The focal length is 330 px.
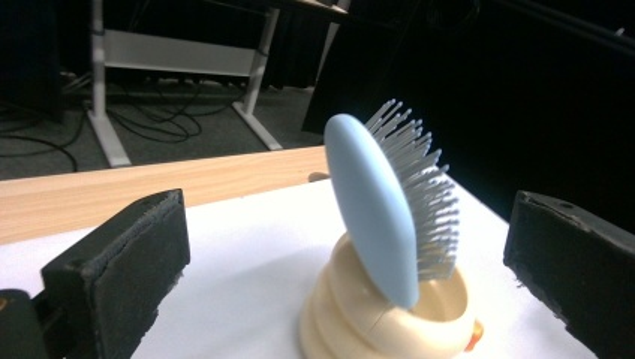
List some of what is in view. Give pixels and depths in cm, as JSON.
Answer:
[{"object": "hairbrush", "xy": [382, 208], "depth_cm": 12.7}, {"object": "cup", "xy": [390, 317], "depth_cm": 18.4}]

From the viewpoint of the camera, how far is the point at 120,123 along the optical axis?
143.4 centimetres

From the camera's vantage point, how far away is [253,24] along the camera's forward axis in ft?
5.452

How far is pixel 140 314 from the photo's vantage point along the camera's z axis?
2.64 inches

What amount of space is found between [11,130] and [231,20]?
3.325ft

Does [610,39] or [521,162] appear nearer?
[610,39]

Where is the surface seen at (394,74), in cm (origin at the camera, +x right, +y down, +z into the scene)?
(34.9, -48.0, 147.2)

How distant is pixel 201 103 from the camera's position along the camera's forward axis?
181.3cm

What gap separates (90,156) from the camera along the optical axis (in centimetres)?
124.1

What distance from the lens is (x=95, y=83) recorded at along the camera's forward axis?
50.81 inches

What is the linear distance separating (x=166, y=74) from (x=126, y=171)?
1.695m

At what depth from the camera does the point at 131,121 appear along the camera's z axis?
1475mm

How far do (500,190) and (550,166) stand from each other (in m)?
0.179

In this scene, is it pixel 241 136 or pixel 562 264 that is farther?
pixel 241 136

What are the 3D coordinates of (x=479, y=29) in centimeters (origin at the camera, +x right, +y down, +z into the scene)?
(61.3, -56.9, 121.9)

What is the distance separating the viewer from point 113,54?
1316mm

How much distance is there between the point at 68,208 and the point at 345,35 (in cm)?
144.2
